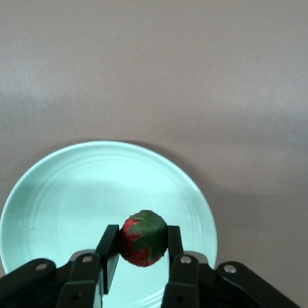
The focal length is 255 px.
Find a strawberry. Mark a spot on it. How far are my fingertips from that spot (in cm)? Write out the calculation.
Where the fingertips would meet: pixel (142, 249), depth ≈ 16.4 cm
Strawberry: pixel (143, 237), depth ≈ 14.3 cm
Ahead = object depth − fingertip depth = 14.3 − 16.4 = -2.1 cm
Right of the fingertips ≈ 0.2 cm
Down from the fingertips ≈ -1.5 cm
Distance = √(ahead² + right² + down²) = √((-2.1)² + 0.2² + (-1.5)²) = 2.6 cm
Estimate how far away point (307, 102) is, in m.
0.233
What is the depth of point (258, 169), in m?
0.244
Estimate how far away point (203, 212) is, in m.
0.226
